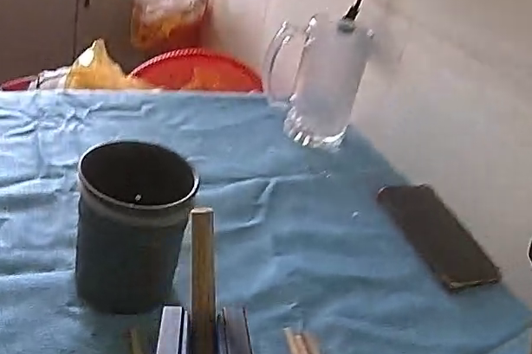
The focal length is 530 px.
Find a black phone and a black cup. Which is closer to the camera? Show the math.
Black phone: pixel (436, 234), depth ≈ 52.2 cm
Black cup: pixel (109, 270), depth ≈ 35.5 cm
Compare the depths: 35.5 < 52.2
Answer: black cup
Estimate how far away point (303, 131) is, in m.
0.663
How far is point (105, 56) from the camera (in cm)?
97.6
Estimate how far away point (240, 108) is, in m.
0.705
